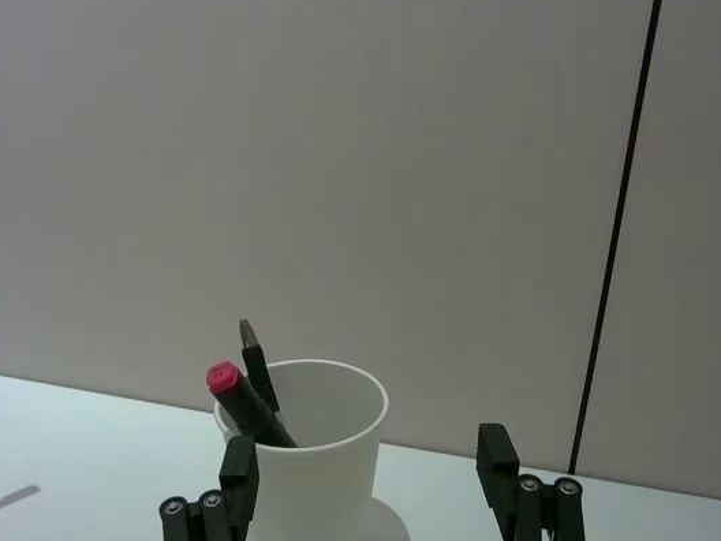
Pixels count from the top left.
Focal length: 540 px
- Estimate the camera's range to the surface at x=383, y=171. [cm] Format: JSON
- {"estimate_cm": 36.6}
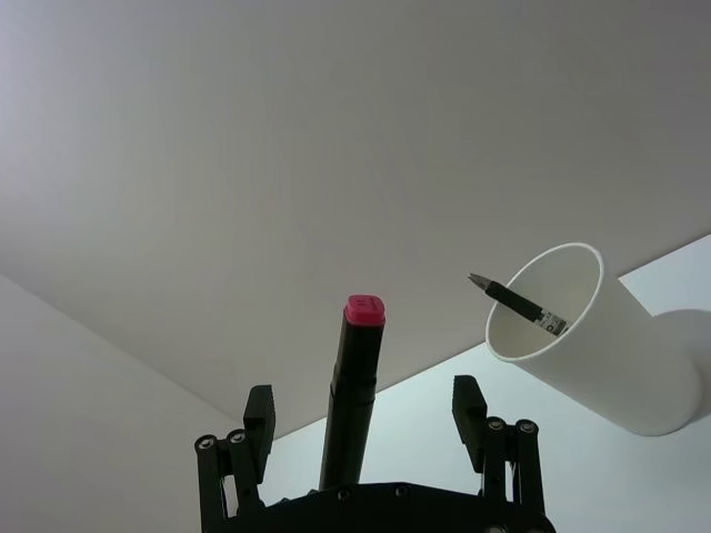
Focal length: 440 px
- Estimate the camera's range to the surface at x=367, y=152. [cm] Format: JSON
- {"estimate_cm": 39.6}
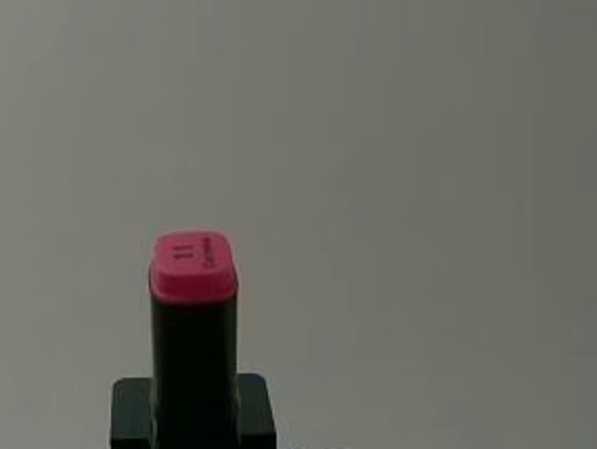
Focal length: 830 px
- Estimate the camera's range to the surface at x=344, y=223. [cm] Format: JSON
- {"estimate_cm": 35.1}
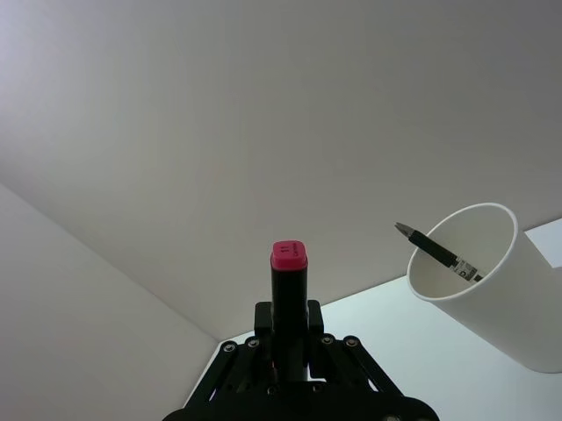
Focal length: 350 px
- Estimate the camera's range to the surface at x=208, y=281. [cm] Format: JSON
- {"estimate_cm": 74.4}
